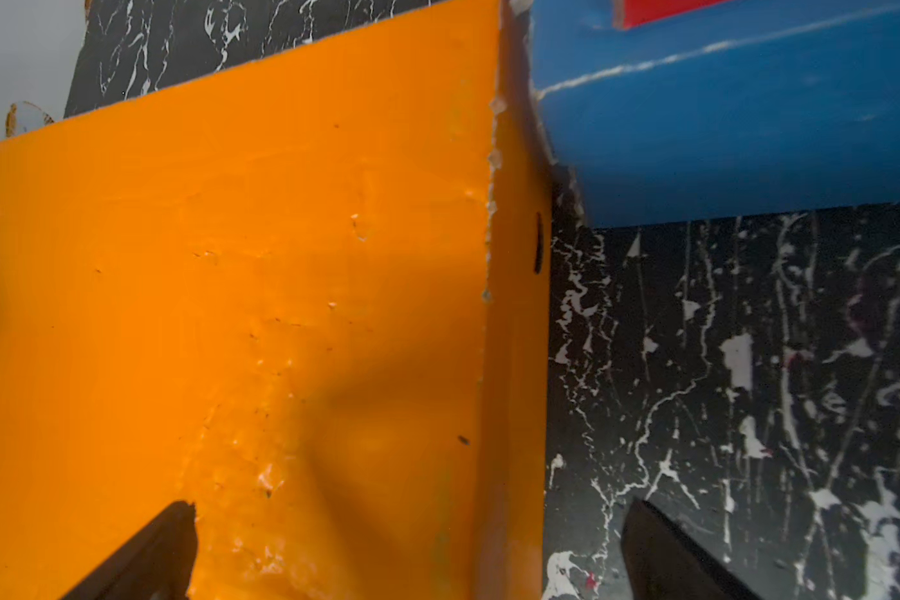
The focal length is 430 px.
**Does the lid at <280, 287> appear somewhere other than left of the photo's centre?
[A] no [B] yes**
[A]

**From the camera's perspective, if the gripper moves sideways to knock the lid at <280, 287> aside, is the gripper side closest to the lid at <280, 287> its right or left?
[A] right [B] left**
[B]

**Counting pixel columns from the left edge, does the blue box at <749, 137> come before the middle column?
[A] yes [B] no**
[B]

